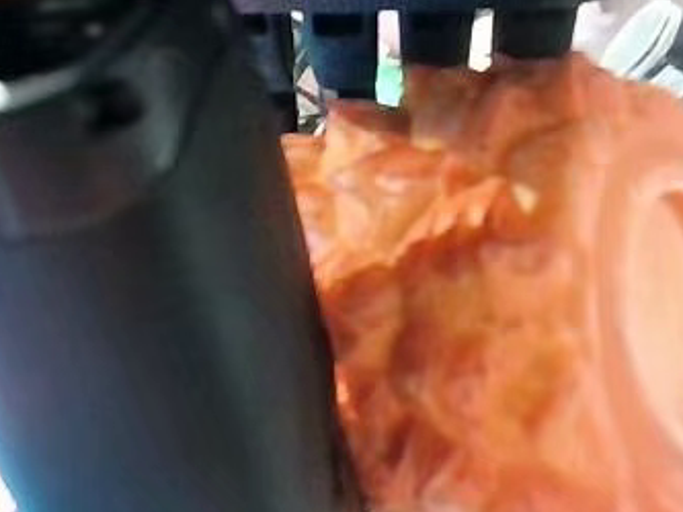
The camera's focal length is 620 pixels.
the surface at 585,369 further than 10 cm from cam
Reply YES or NO.
NO
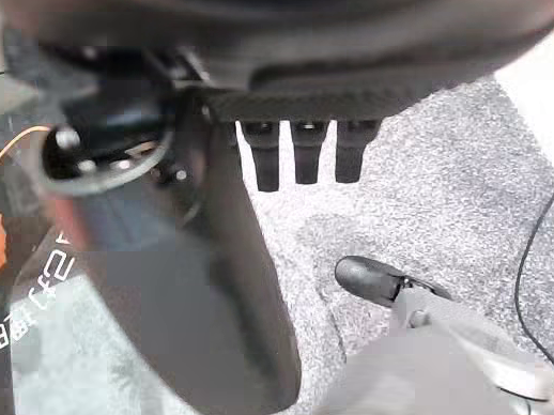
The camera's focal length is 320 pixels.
the surface at 340,301 further than 130 cm from cam
Reply YES or NO.
NO
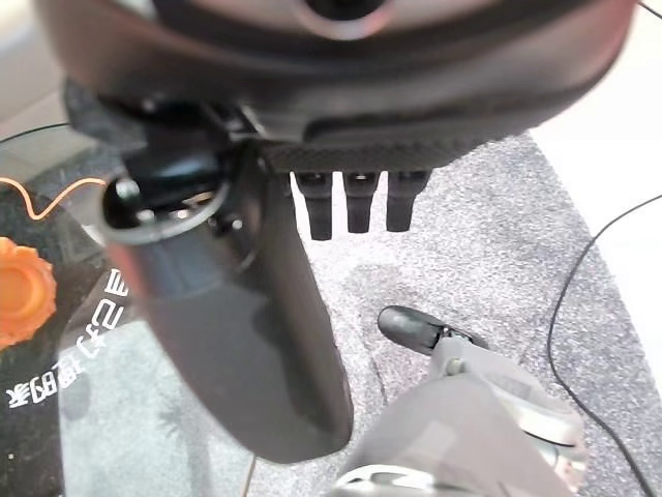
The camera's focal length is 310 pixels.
the surface at 418,118 further than 2.9 cm from cam
Reply YES or NO.
YES
